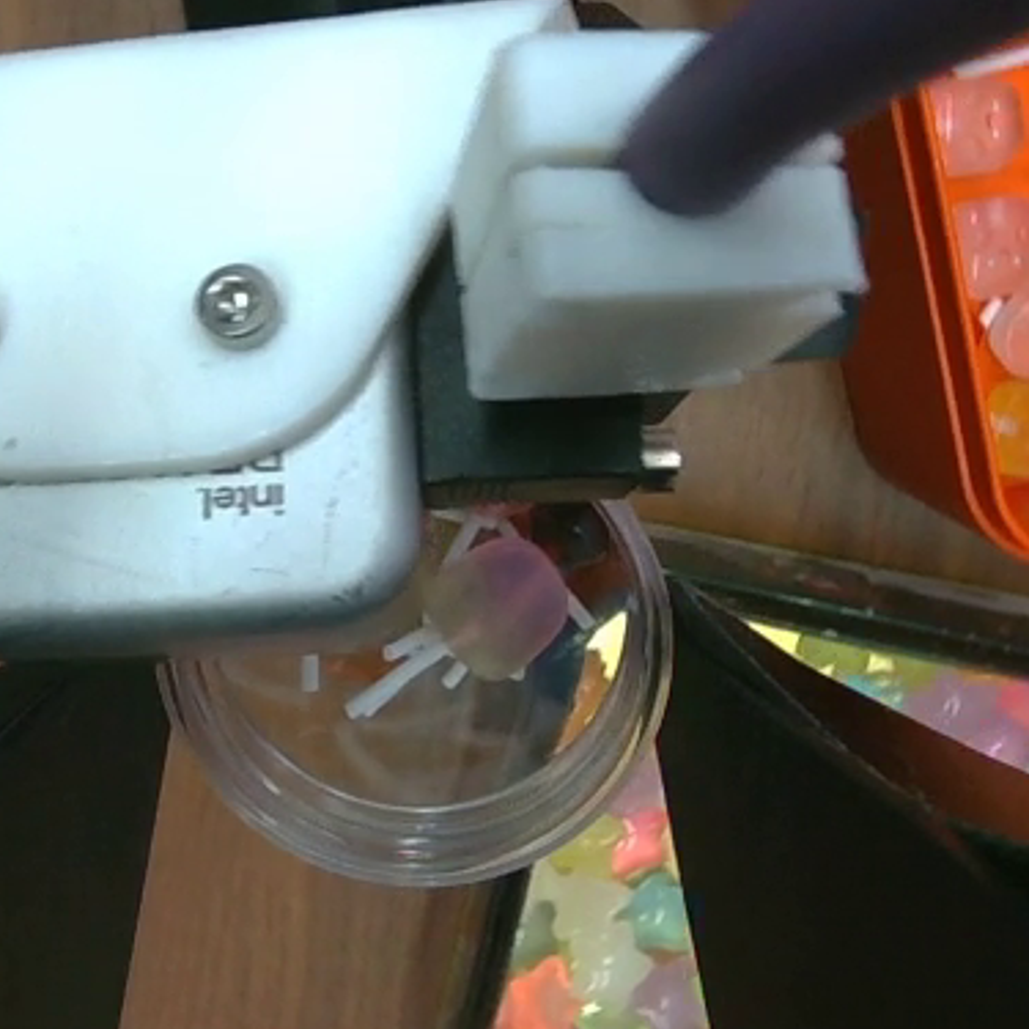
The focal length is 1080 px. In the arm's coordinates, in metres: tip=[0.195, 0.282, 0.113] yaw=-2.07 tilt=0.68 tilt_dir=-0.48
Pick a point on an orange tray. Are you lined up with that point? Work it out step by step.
Orange tray: at (920, 371)
Where the gripper would land if lowered vertically: (419, 464)
Gap right in the picture: about 0.095 m
Gap up in the picture: about 0.026 m
Picture right, in the arm's axes = (cos(yaw), sin(yaw)) = (cos(-2.07), sin(-2.07)) = (-0.479, -0.878)
Picture up, in the arm's axes = (-sin(yaw), cos(yaw)) = (0.878, -0.479)
Move = gap right * picture right + gap up * picture up = 0.095 * (-0.479, -0.878) + 0.026 * (0.878, -0.479) = (-0.023, -0.096) m
Goal = tip + move = (0.195, 0.282) + (-0.023, -0.096) = (0.172, 0.186) m
Length of the move = sqrt((-0.023)^2 + (-0.096)^2) = 0.099 m
Lined up (within 0.02 m)? 0.099 >= 0.02, so no
